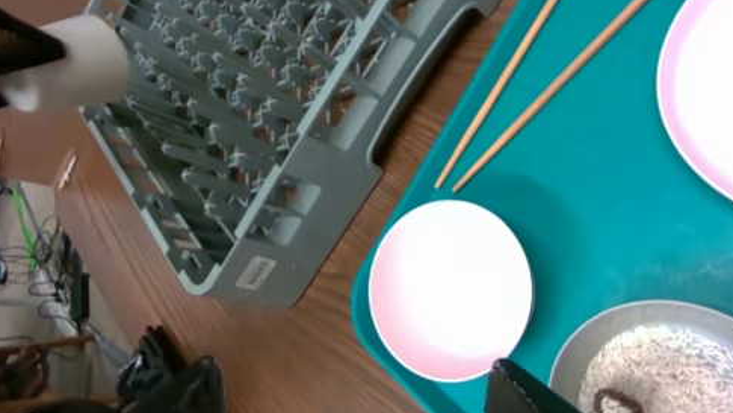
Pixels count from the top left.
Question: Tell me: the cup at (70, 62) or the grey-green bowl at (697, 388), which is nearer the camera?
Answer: the grey-green bowl

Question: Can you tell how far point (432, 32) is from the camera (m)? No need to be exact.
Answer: about 0.38 m

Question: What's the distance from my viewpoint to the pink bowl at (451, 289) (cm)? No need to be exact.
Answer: about 37 cm

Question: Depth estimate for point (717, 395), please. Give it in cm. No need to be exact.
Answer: about 27 cm

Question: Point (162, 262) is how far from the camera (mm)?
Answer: about 610 mm

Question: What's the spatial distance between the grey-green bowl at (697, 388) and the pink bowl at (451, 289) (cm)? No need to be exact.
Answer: about 16 cm

